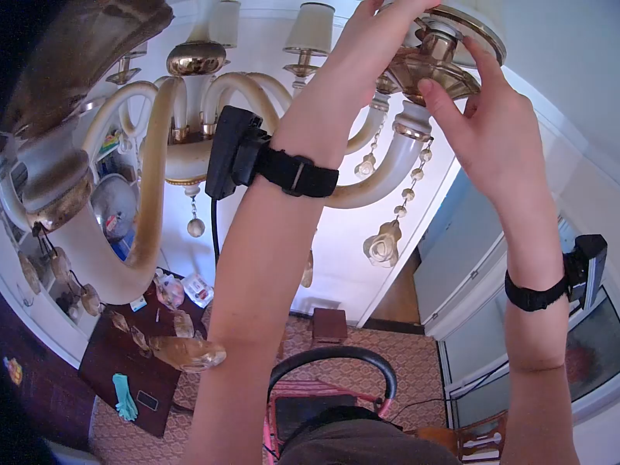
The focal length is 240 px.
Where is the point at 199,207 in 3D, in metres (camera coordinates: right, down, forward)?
(-0.230, -0.051, 0.454)

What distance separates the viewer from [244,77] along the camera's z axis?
0.255 m

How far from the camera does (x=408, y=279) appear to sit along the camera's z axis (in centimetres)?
342.1

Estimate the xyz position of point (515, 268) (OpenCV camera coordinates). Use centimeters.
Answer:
(16.3, 2.9, 13.8)

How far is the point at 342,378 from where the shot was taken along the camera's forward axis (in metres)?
2.207

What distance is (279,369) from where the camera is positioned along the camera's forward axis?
1.835 feet

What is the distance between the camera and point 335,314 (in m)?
2.139

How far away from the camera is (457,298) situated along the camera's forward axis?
95.57 inches

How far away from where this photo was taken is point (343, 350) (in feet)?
1.979

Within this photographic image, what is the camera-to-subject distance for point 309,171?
164mm

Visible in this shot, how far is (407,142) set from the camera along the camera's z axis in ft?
0.662
